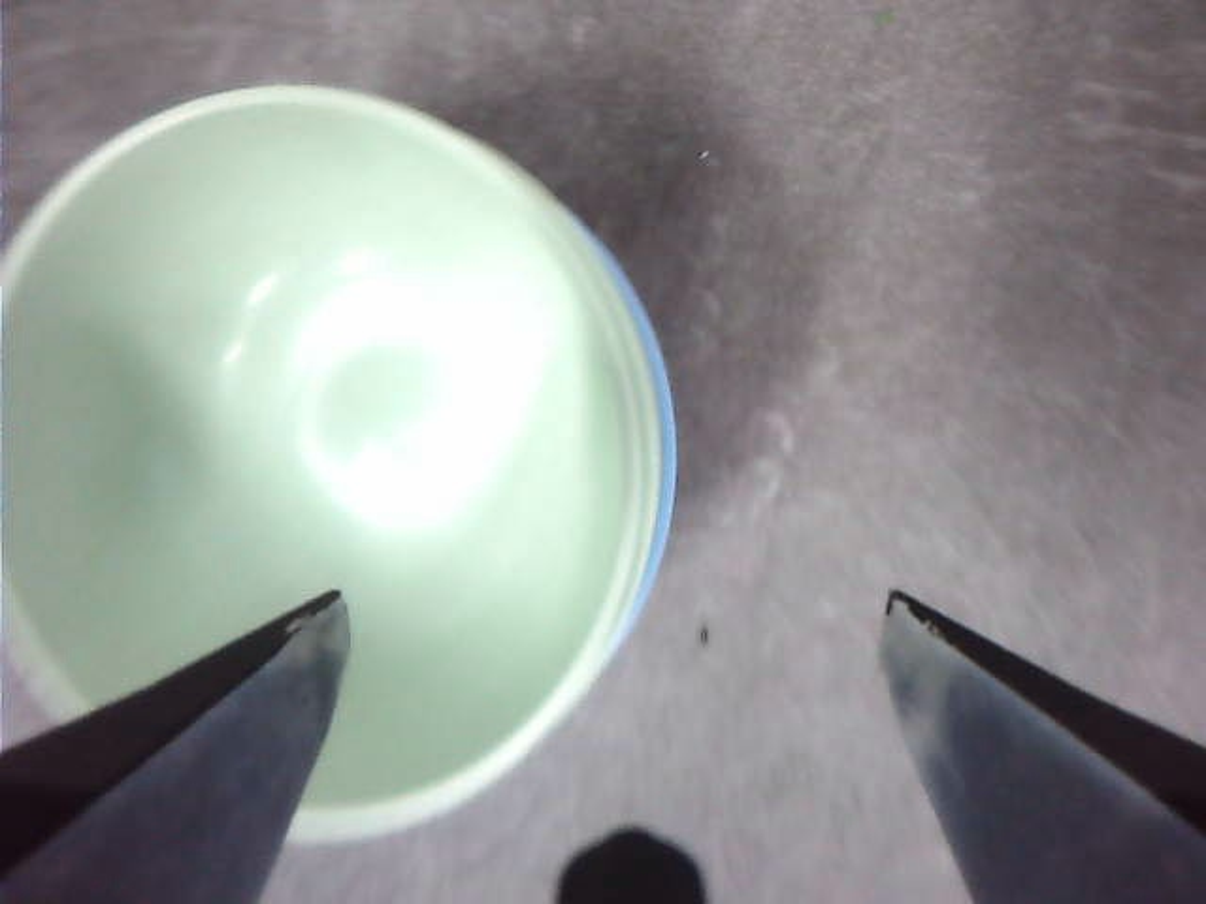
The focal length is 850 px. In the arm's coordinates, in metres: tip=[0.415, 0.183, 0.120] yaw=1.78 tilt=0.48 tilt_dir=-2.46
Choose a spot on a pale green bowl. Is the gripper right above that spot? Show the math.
Pale green bowl: pixel (321, 353)
Where the gripper would land: (648, 594)
Gap right in the image ≈ -0.096 m
Gap up in the image ≈ 0.055 m
Image right, in the arm's axes = (cos(yaw), sin(yaw)) = (cos(1.78), sin(1.78)) = (-0.208, 0.978)
Image up, in the arm's axes = (-sin(yaw), cos(yaw)) = (-0.978, -0.208)
Move = gap right × image right + gap up × image up = -0.096 × (-0.208, 0.978) + 0.055 × (-0.978, -0.208) = (-0.034, -0.105) m
Goal = tip + move = (0.415, 0.183) + (-0.034, -0.105) = (0.381, 0.078) m
Distance to move = √((-0.034)² + (-0.105)²) = 0.110 m
Lined up (within 0.02 m)? 0.110 ≥ 0.02, so no
